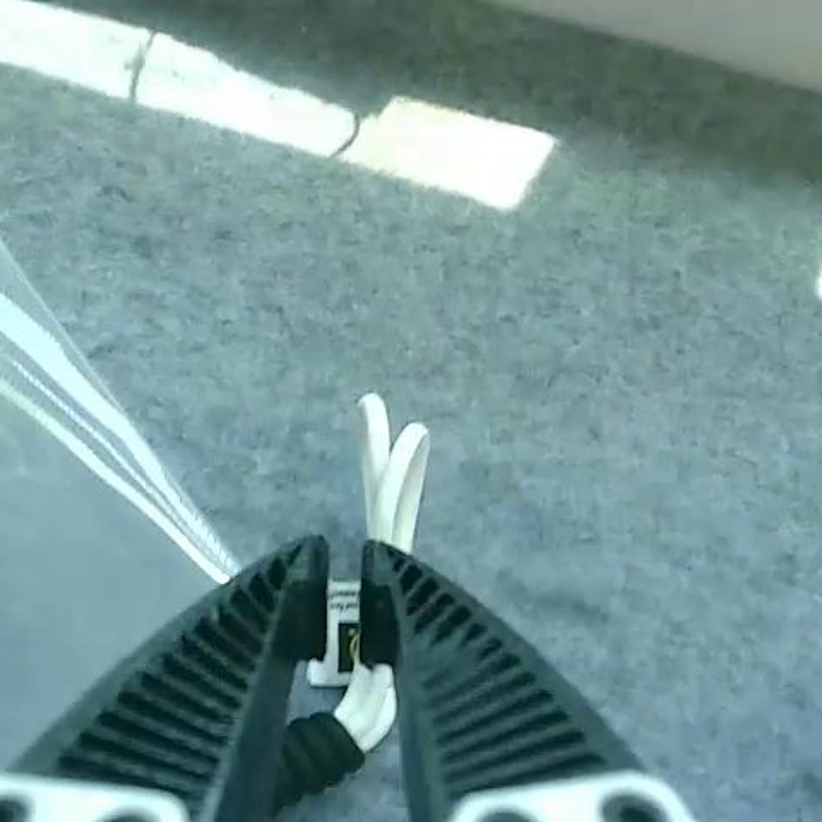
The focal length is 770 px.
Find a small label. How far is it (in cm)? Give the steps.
Pixel: (343, 651)
Endpoints: (326, 685), (353, 580)
Size in the image = sqrt((353 - 326)^2 + (685 - 580)^2) = 108 px
Physical size: about 2.8 cm
Distance from the camera = focal length * physical size / size in the image = 770 * 2.8 / 108 = 20.0 cm
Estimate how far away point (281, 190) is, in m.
0.305
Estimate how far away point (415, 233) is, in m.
0.304
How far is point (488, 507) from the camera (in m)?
0.242
